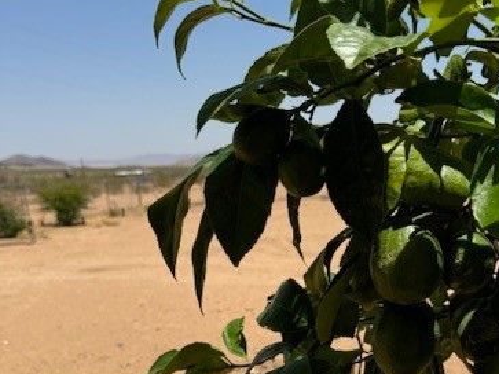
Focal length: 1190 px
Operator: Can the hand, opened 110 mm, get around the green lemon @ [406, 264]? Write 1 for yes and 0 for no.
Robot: 1
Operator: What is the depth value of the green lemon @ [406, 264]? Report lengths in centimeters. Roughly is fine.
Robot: Around 86 cm.
